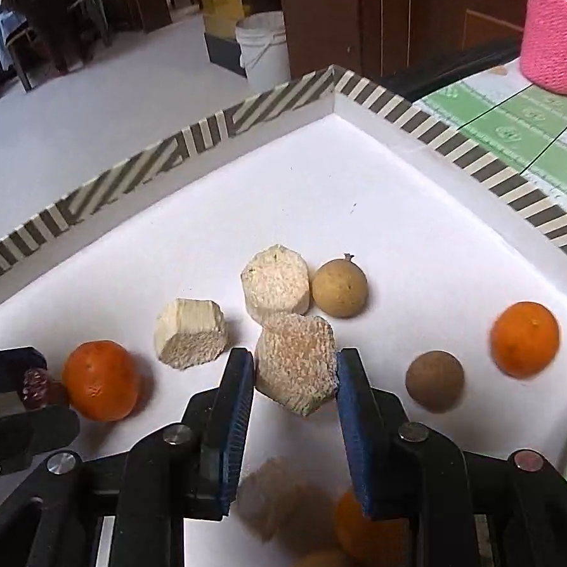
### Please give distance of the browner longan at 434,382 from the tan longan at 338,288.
Looks like 51 millimeters.

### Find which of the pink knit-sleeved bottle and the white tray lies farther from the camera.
The pink knit-sleeved bottle is deeper.

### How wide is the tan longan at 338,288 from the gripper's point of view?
Best guess: 23 millimeters.

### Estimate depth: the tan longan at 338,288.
Roughly 151 millimeters.

